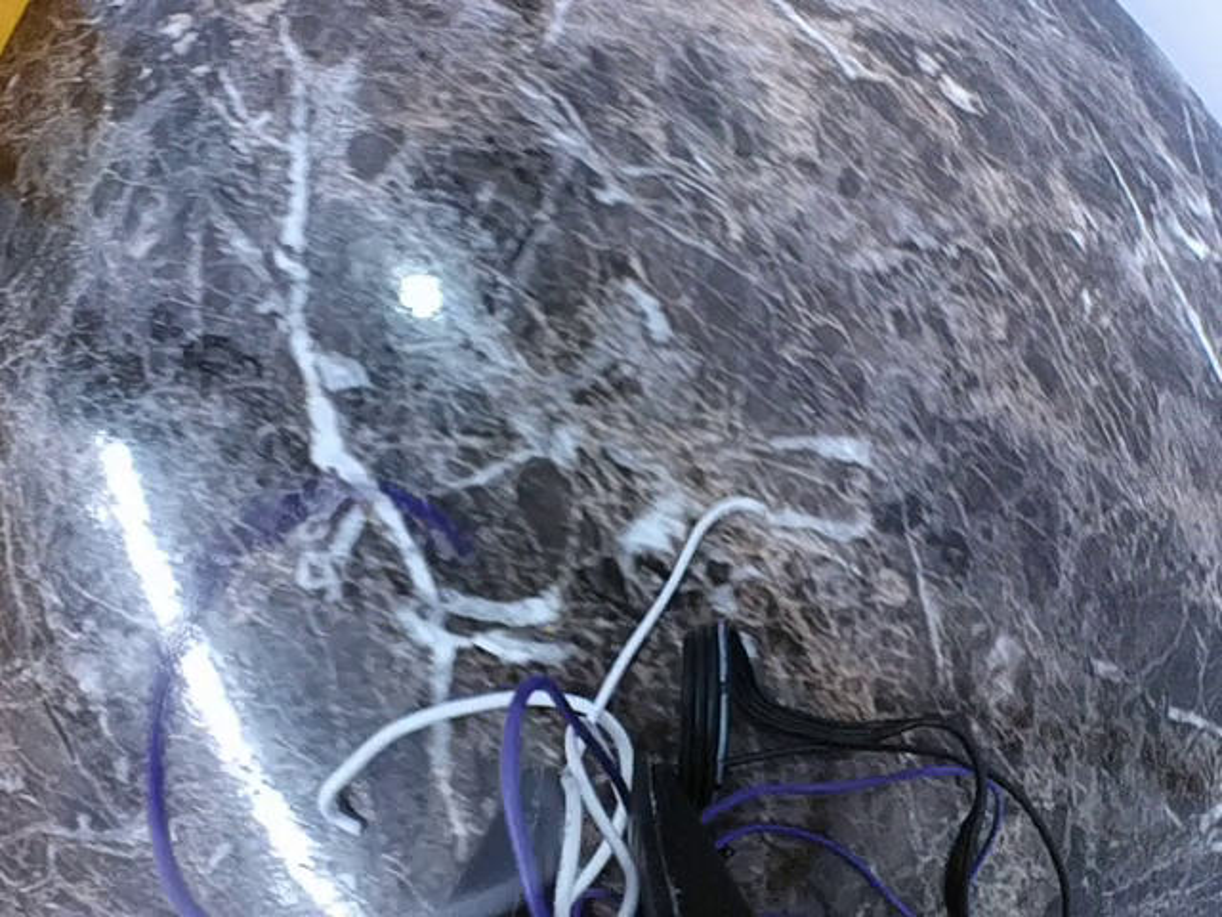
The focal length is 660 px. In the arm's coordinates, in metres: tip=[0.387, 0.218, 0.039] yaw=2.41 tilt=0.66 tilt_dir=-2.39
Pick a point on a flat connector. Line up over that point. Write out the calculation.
Flat connector: at (709, 707)
Going straight down, the gripper lands at: (588, 759)
Error right in the picture ≈ 0.024 m
Error up in the picture ≈ 0.009 m
Picture right, in the arm's axes = (cos(yaw), sin(yaw)) = (cos(2.41), sin(2.41)) = (-0.744, 0.668)
Picture up, in the arm's axes = (-sin(yaw), cos(yaw)) = (-0.668, -0.744)
Move = error right * picture right + error up * picture up = 0.024 * (-0.744, 0.668) + 0.009 * (-0.668, -0.744) = (-0.024, 0.009) m
New position = tip + move = (0.387, 0.218) + (-0.024, 0.009) = (0.363, 0.227) m
Length of the move = sqrt((-0.024)^2 + 0.009^2) = 0.026 m
Lined up to begin with (within 0.02 m)? 0.026 >= 0.02, so no
